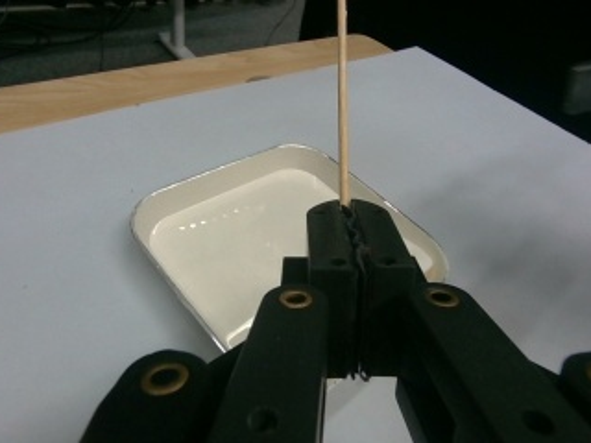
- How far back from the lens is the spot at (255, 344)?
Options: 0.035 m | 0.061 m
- 0.061 m
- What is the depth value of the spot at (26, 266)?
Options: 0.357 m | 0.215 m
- 0.215 m
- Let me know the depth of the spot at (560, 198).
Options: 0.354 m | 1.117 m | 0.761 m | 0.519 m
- 0.354 m
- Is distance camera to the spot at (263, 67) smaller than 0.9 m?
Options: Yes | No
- Yes
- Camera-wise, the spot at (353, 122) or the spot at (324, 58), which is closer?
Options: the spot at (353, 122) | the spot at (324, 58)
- the spot at (353, 122)
